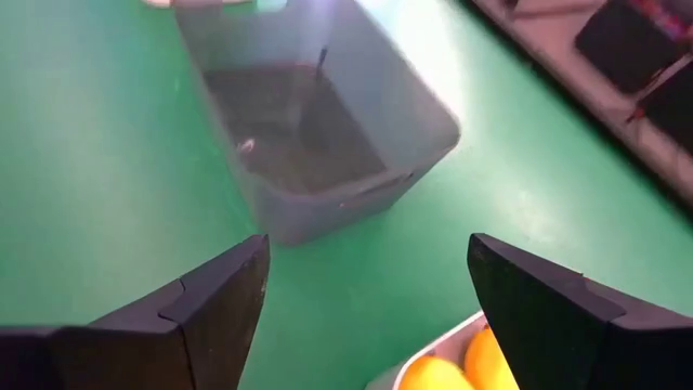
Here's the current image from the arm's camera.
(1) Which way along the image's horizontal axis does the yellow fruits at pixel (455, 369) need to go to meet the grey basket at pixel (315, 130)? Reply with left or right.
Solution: left
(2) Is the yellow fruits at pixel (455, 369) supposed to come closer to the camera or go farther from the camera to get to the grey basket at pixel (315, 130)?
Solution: farther
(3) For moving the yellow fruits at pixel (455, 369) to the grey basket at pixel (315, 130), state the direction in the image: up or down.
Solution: up
